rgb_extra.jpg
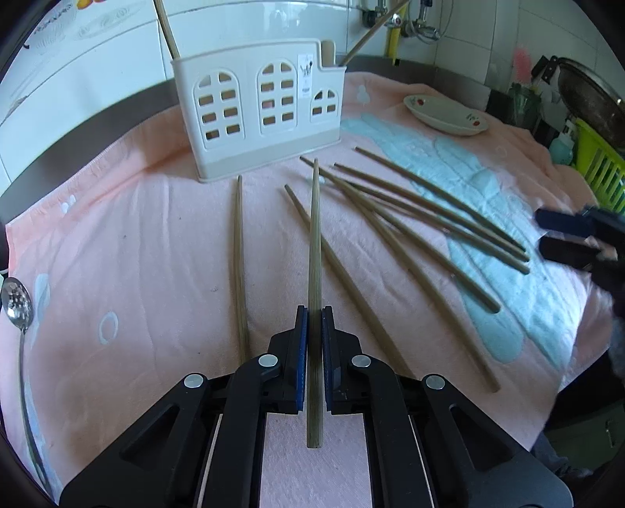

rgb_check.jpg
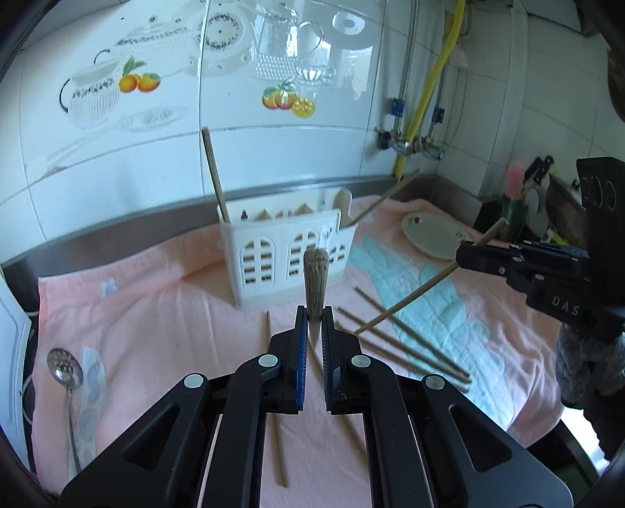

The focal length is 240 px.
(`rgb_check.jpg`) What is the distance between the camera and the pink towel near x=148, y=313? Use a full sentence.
Seen from the camera, the pink towel near x=148, y=313 lies at a depth of 11.4 in.
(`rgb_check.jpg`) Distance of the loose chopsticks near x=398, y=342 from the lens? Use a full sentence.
The loose chopsticks near x=398, y=342 is at a depth of 12.2 in.
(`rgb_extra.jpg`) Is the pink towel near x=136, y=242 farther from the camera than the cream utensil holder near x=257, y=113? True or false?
False
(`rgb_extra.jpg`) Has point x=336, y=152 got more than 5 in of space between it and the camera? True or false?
True
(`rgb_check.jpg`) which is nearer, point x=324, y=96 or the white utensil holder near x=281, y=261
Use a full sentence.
Of the two, point x=324, y=96 and the white utensil holder near x=281, y=261, the one nearest the camera is the white utensil holder near x=281, y=261.
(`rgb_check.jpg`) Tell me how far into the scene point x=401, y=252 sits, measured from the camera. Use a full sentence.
From the lens, point x=401, y=252 is about 19.6 in away.
